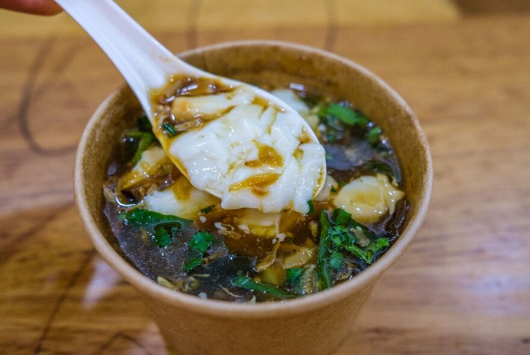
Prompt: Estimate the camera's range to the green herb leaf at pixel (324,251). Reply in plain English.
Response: Measured from the camera, the green herb leaf at pixel (324,251) is 20.0 cm away.

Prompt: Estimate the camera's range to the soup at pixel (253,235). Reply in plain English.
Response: Measured from the camera, the soup at pixel (253,235) is 20.6 cm away.

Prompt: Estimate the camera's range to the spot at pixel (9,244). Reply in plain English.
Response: Measured from the camera, the spot at pixel (9,244) is 24.7 cm away.

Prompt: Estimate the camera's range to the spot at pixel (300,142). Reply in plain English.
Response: Measured from the camera, the spot at pixel (300,142) is 21.5 cm away.

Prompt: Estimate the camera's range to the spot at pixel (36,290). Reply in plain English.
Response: Measured from the camera, the spot at pixel (36,290) is 23.4 cm away.

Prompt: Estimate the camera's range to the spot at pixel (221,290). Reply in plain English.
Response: Measured from the camera, the spot at pixel (221,290) is 19.1 cm away.

